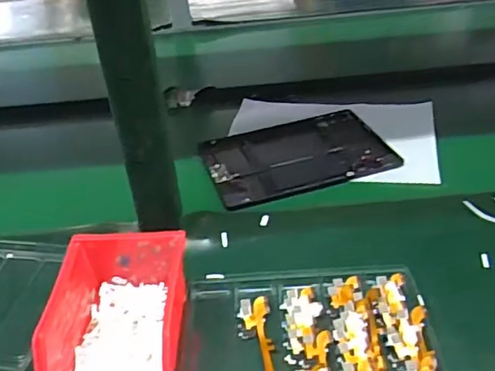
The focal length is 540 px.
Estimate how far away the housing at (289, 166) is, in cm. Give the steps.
Edges: (210, 179), (383, 140)
Real size ≈ 23.5 cm
Size in pixels = √((383 − 210)² + (179 − 140)²) = 177 px
Distance = focal length × real size / size in pixels = 540 × 23.5 / 177 = 71.7 cm
